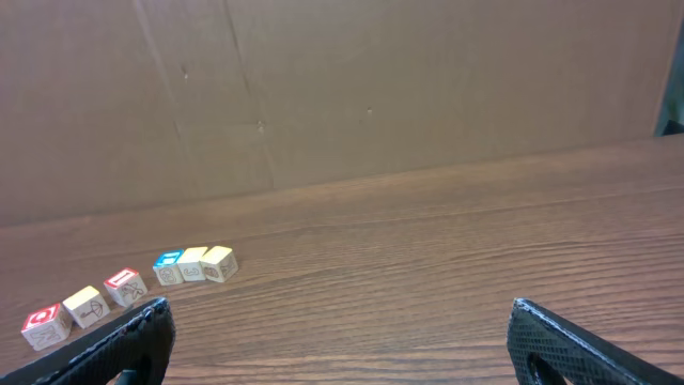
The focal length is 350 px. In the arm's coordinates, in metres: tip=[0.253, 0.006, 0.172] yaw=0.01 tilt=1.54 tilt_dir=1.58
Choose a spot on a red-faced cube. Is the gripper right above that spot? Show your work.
Red-faced cube: pixel (46, 329)
Going straight down, the gripper lands: below the image
Gap right in the image ~ -0.346 m
Gap up in the image ~ 0.191 m
Image right, in the arm's axes = (cos(yaw), sin(yaw)) = (cos(0.01), sin(0.01)) = (1.000, 0.010)
Image up, in the arm's axes = (-sin(yaw), cos(yaw)) = (-0.010, 1.000)
Move = gap right * image right + gap up * image up = -0.346 * (1.000, 0.010) + 0.191 * (-0.010, 1.000) = (-0.348, 0.188) m
Target = tip + move = (0.253, 0.006) + (-0.348, 0.188) = (-0.095, 0.194) m
Length of the move = sqrt((-0.348)**2 + 0.188**2) = 0.396 m
Lined up (within 0.02 m)? 0.396 >= 0.02, so no
